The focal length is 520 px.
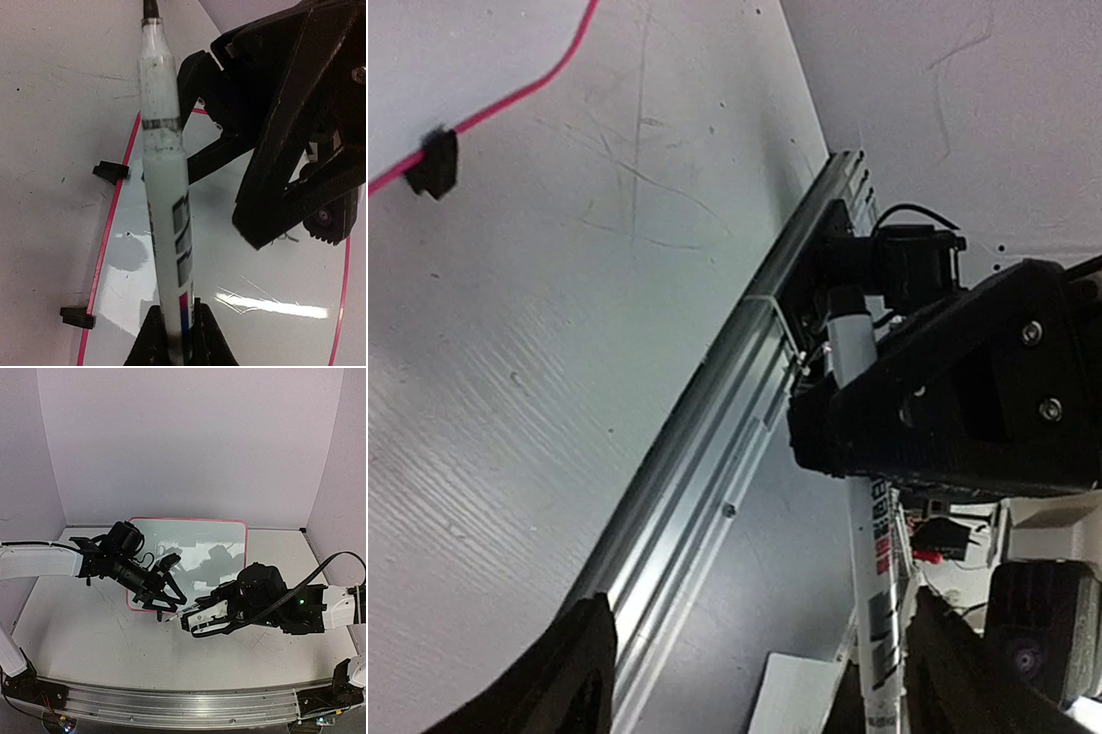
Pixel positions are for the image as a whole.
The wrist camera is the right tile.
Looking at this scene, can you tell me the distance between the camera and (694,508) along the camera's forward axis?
369mm

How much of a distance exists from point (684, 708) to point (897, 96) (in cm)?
66.3

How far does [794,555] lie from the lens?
1.723ft

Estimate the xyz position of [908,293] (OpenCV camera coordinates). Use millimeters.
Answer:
(159, -68, 457)

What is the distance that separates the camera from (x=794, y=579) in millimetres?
528

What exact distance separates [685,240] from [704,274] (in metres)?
0.033

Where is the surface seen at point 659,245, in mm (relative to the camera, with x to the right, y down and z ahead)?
(-51, -81, 342)

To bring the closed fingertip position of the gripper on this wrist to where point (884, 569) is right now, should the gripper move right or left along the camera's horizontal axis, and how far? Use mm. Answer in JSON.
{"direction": "right", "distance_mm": 27}

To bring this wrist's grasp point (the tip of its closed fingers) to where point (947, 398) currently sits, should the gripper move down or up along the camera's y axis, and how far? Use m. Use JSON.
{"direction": "up", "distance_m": 0.041}

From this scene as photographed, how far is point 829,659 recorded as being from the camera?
2.130 feet

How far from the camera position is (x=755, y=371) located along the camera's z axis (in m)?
0.437

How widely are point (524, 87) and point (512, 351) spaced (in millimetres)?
129

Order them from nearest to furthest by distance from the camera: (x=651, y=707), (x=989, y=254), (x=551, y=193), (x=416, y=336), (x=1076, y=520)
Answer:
(x=1076, y=520) < (x=416, y=336) < (x=551, y=193) < (x=651, y=707) < (x=989, y=254)

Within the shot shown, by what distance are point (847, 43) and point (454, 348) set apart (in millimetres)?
526

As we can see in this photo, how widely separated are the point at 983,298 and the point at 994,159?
54.3 cm

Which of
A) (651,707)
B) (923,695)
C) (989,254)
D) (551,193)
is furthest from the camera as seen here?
(989,254)

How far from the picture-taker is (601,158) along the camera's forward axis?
290 mm

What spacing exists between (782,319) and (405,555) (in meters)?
0.364

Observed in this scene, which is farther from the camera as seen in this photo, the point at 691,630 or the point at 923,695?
the point at 691,630

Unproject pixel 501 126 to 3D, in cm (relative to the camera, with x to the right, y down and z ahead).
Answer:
(-12.0, -12.1, 22.8)

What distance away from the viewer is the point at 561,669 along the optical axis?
0.066 m

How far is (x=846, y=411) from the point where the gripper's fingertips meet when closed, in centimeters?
4.5

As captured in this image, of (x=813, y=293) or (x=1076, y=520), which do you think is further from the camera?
(x=813, y=293)

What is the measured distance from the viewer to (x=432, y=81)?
14.3 centimetres

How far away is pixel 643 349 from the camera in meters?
0.336

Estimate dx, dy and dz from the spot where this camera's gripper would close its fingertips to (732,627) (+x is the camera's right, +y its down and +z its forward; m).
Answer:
(-0.010, 0.182, 0.330)

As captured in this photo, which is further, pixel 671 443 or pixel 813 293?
pixel 813 293
